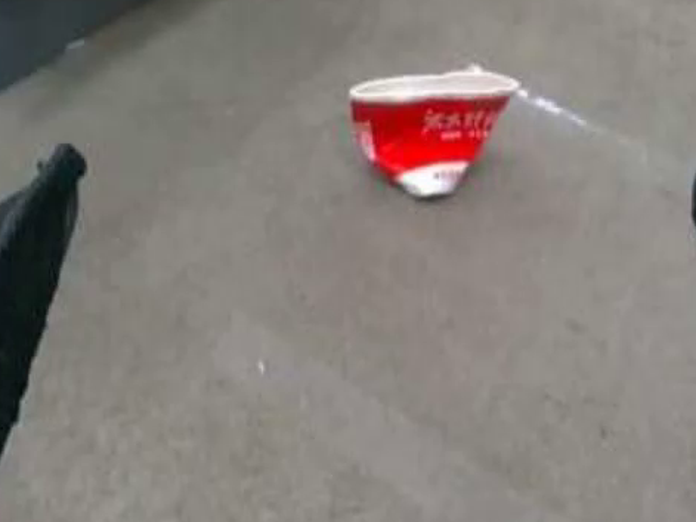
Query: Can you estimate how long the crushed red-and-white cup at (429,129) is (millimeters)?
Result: 133 millimeters.
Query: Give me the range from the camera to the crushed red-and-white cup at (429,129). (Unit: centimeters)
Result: Its depth is about 68.0 centimeters.
